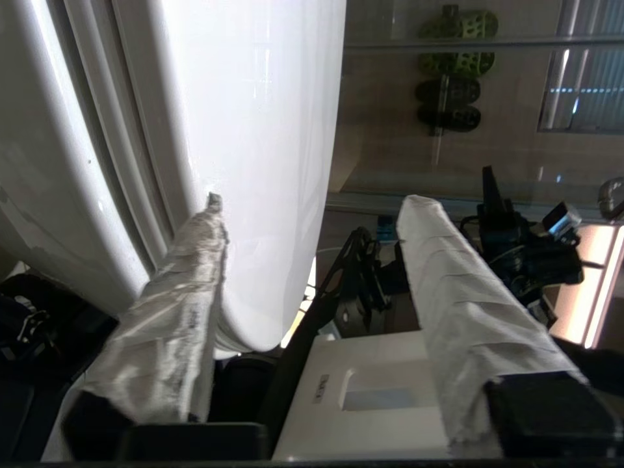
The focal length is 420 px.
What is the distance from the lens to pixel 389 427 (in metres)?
0.403

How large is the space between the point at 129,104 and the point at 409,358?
0.433 m

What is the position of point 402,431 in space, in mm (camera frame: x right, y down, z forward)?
(83, 184, 397)

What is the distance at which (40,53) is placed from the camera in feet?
0.439

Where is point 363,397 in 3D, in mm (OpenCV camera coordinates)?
(53, 171, 444)

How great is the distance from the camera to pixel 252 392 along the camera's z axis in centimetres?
49.2

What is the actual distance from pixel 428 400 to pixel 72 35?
0.428 metres

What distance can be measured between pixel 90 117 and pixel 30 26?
1.32 inches

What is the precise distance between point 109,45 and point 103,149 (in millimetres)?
40

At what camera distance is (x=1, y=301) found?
42.7 centimetres

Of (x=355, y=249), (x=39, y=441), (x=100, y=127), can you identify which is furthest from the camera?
(x=355, y=249)

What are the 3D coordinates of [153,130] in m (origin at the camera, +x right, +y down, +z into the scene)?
(-0.062, -0.041, 0.161)

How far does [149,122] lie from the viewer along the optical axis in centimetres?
15.9

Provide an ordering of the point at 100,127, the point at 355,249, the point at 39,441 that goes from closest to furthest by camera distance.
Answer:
the point at 100,127, the point at 39,441, the point at 355,249

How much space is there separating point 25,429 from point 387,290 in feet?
1.835

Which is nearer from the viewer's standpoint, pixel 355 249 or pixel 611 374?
pixel 611 374

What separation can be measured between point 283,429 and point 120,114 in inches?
14.47

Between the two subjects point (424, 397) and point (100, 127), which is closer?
point (100, 127)

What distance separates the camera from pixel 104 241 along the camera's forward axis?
0.184 metres

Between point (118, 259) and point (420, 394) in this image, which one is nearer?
point (118, 259)

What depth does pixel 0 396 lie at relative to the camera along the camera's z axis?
374mm

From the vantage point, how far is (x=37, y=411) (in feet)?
1.191

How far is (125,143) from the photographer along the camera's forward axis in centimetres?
16.0
